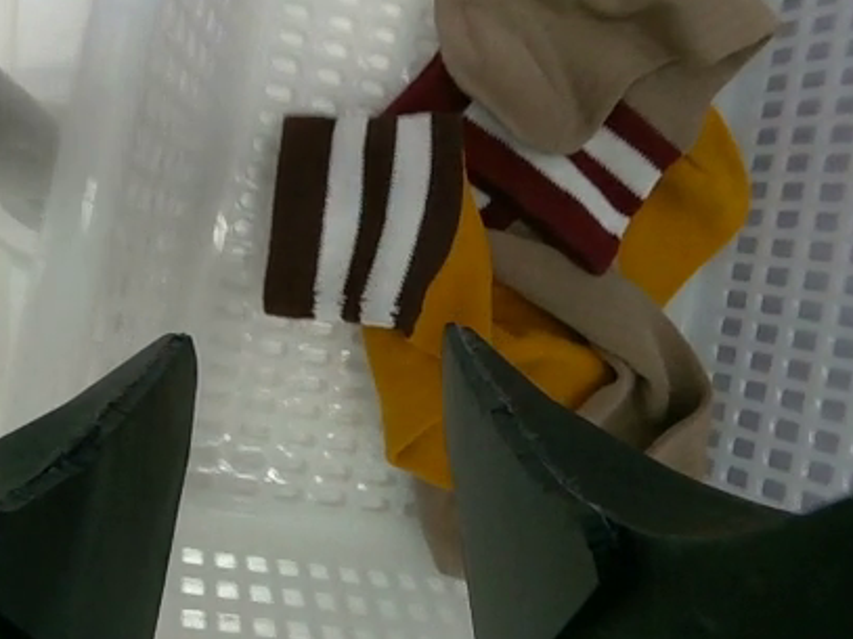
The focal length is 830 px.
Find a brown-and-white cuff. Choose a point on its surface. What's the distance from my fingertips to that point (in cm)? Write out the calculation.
Where the fingertips would meet: pixel (316, 345), depth ~ 14.9 cm
Brown-and-white cuff: pixel (367, 206), depth ~ 25.1 cm
Ahead = object depth - fingertip depth = 25.1 - 14.9 = 10.2 cm
Right of the fingertips ~ 1.2 cm
Down from the fingertips ~ -2.9 cm
Distance = sqrt(ahead**2 + right**2 + down**2) = sqrt(10.2**2 + 1.2**2 + (-2.9)**2) = 10.7 cm
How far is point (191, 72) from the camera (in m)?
0.23
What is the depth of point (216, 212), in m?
0.27
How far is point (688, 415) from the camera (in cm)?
28.8
